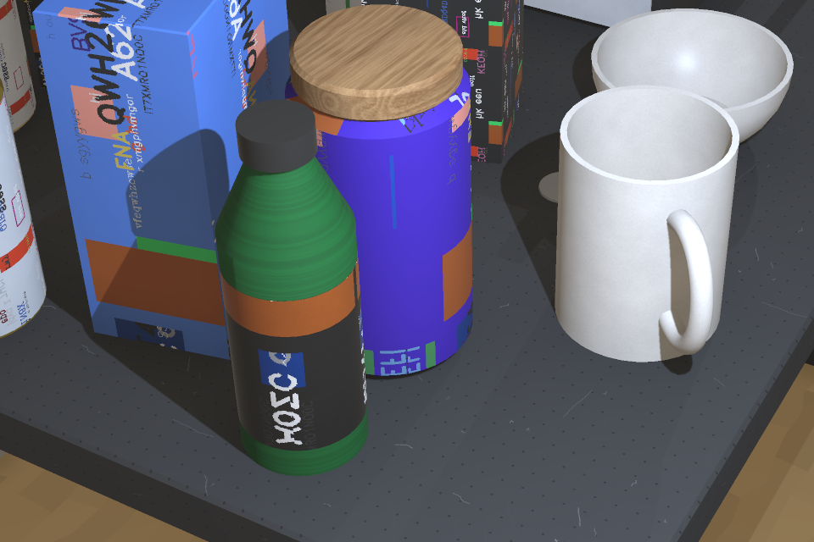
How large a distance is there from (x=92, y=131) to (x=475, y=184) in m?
0.233

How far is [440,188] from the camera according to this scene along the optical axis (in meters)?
0.699

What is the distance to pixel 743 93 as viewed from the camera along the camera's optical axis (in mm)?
911

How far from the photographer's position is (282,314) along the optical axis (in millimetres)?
657

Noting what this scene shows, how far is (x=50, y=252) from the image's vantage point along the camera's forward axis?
83.9 centimetres

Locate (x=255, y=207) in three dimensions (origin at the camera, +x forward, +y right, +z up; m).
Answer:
(0.640, -0.057, 0.024)

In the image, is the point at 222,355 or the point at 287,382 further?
the point at 222,355

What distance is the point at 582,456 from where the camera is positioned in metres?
0.717

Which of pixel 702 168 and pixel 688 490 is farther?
pixel 702 168

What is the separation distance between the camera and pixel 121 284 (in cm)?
76.4

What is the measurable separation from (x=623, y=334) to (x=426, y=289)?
9.4 cm

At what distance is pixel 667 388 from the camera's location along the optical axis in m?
0.748

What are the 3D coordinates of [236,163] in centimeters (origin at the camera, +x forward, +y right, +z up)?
(73.7, -7.4, 4.7)

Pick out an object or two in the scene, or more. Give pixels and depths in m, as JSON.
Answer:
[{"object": "bottle", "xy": [292, 298], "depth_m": 0.653}, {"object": "bowl", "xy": [699, 61], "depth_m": 0.926}]

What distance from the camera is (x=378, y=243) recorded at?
0.706 meters

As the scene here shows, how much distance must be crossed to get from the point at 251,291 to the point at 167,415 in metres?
0.115

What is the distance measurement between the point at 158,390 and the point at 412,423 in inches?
4.59

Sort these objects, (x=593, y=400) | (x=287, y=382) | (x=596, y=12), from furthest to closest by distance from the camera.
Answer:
(x=596, y=12)
(x=593, y=400)
(x=287, y=382)
